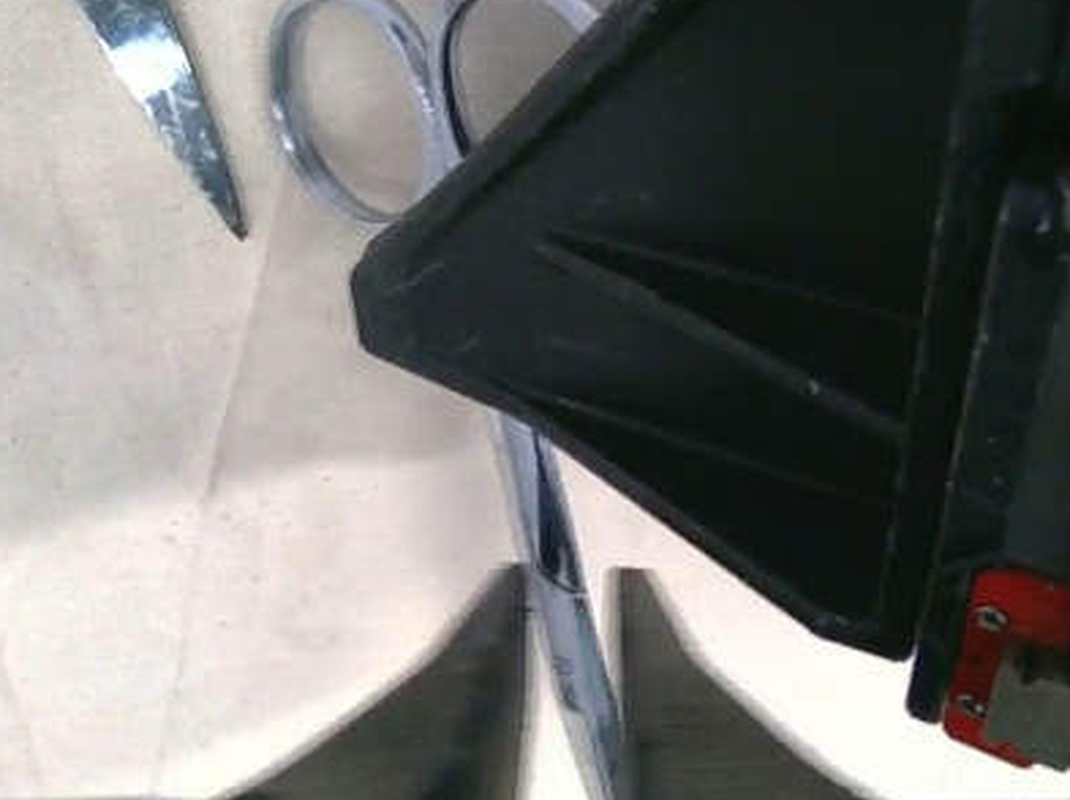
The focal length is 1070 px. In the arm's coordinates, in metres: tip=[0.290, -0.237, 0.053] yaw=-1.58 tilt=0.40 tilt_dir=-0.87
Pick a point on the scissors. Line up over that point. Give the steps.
Scissors: pixel (445, 137)
Spot straight below the gripper: (516, 433)
Offset right in the picture ≈ -0.007 m
Offset up in the picture ≈ 0.053 m
Picture right, in the arm's axes = (cos(yaw), sin(yaw)) = (cos(-1.58), sin(-1.58)) = (-0.009, -1.000)
Picture up, in the arm's axes = (-sin(yaw), cos(yaw)) = (1.000, -0.009)
Move = offset right × picture right + offset up × picture up = -0.007 × (-0.009, -1.000) + 0.053 × (1.000, -0.009) = (0.053, 0.007) m
New position = tip + move = (0.290, -0.237) + (0.053, 0.007) = (0.343, -0.230) m
Distance to move = √(0.053² + 0.007²) = 0.053 m
Lined up before moving (within 0.02 m)? 0.053 ≥ 0.02, so no
